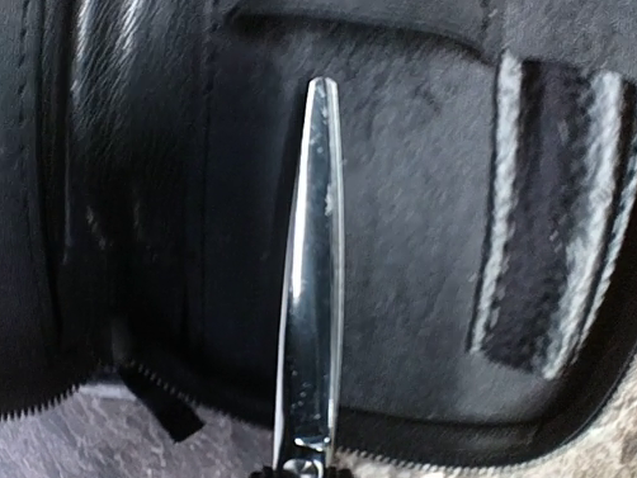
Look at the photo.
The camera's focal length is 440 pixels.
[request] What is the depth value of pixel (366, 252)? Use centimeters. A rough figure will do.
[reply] 7
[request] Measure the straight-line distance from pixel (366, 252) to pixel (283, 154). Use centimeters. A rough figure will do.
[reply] 2
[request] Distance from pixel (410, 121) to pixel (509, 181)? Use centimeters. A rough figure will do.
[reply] 2
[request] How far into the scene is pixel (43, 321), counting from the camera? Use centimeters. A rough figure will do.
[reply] 8
